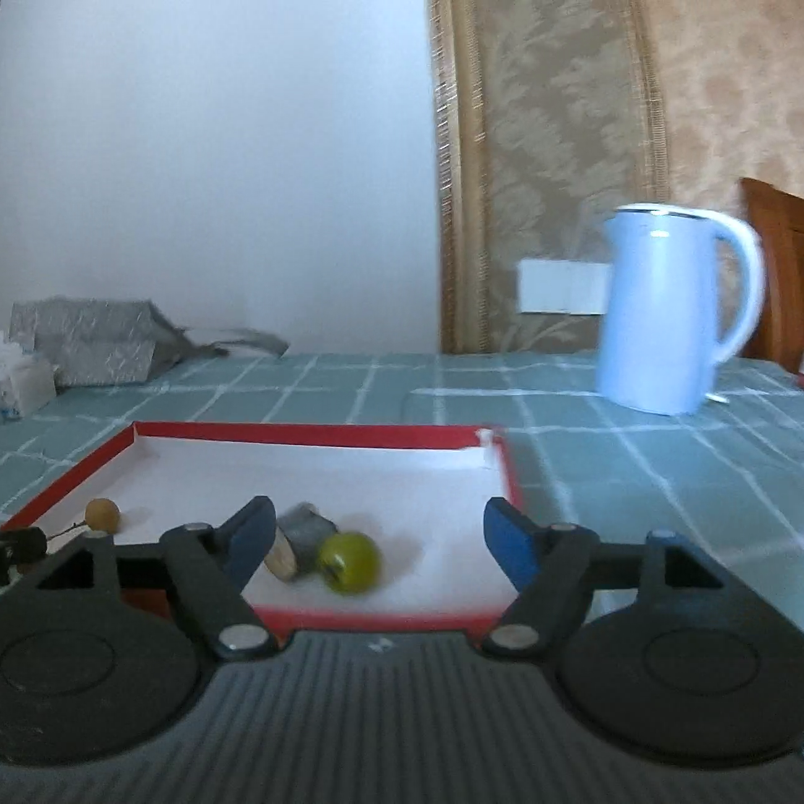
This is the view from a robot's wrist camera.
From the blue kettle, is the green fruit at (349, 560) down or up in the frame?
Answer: down
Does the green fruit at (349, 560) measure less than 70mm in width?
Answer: yes
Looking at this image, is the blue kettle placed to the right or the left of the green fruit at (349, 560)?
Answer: right
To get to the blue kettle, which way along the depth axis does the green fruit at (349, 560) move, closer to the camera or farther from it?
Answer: farther
